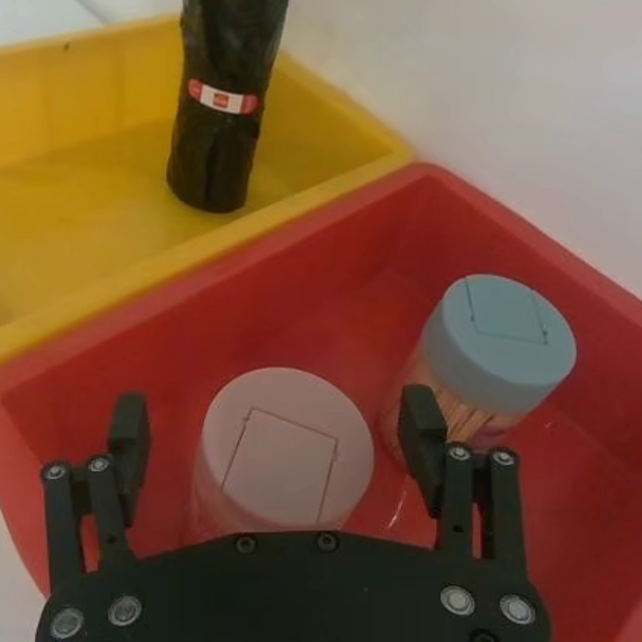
[request] How much jaw opening does the grey-blue lid require?
[a] 4.5 centimetres
[b] 6.4 centimetres
[reply] [a] 4.5 centimetres
[request] how far between the grey-blue lid seen at (x=496, y=339) and the pink-lidded jar seen at (x=284, y=450)
[a] 5.8 centimetres
[b] 8.5 centimetres
[reply] [b] 8.5 centimetres
